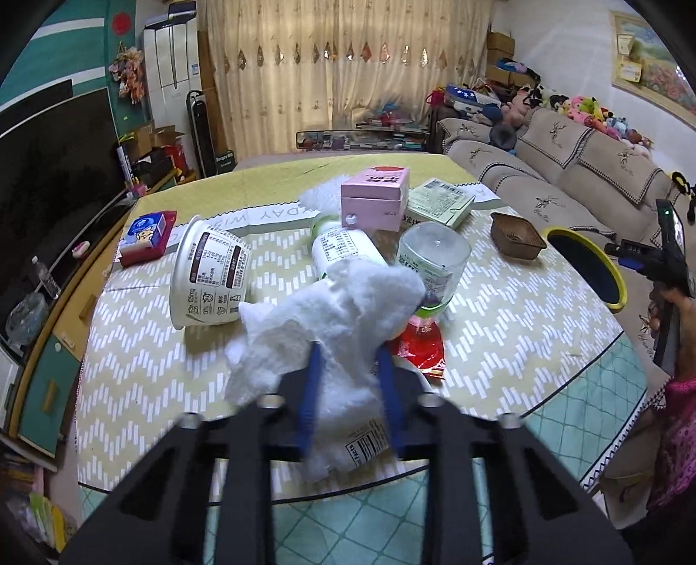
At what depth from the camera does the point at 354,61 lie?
2055 mm

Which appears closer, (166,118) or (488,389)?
(488,389)

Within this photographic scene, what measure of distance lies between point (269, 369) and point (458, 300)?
190mm

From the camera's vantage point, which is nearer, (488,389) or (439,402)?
(439,402)

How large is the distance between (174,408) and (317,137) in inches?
109.43

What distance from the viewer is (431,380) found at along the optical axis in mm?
188

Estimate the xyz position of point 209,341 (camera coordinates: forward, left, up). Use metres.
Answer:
(0.207, 0.118, -0.048)

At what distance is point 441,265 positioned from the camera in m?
0.175

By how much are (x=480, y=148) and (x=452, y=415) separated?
6.868 ft

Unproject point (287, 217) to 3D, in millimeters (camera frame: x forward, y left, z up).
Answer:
(348, 79, 94)

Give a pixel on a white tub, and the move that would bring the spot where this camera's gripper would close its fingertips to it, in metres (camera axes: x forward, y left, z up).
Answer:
(209, 278), offset (0.042, 0.097, 0.040)

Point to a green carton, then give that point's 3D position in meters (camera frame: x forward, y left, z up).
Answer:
(440, 202), at (0.321, -0.123, 0.109)

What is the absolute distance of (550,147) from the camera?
4.524 feet

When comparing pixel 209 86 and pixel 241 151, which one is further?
pixel 241 151

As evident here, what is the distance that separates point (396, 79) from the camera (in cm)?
218.9

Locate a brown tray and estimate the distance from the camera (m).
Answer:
[518,235], 0.296 m

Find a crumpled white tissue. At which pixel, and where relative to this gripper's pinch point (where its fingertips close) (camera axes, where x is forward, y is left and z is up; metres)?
(339, 300), offset (-0.006, 0.003, 0.028)

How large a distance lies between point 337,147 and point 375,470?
266.5 cm

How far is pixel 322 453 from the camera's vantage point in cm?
11.8

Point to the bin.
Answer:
[583, 265]

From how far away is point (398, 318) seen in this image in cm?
11.5

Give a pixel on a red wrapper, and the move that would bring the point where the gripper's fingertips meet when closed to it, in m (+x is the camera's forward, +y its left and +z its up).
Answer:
(420, 352), offset (0.071, -0.059, -0.017)

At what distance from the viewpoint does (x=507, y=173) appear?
1.319 m
